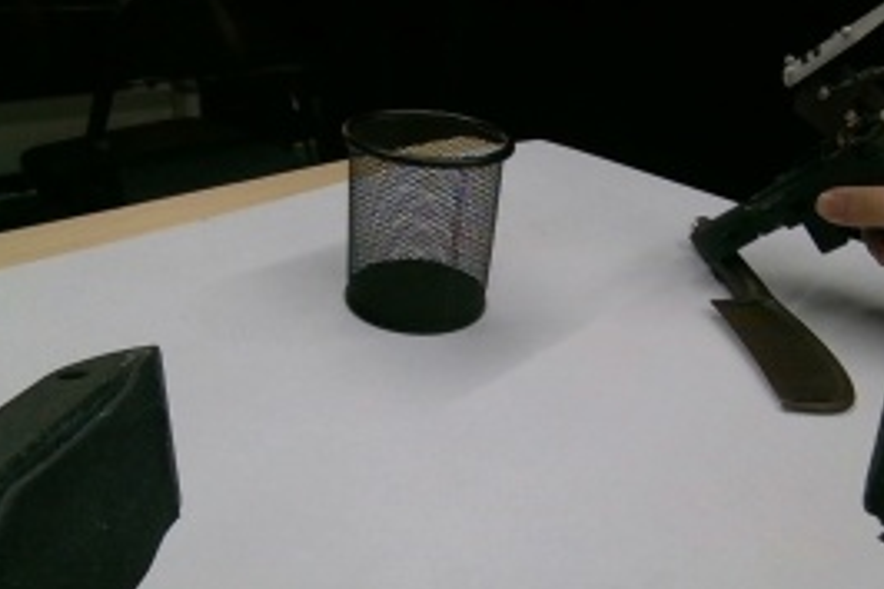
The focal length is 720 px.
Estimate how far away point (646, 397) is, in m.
0.372
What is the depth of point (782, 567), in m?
0.281
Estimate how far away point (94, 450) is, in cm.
7.3
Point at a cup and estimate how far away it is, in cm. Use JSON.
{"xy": [433, 251], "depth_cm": 37.3}
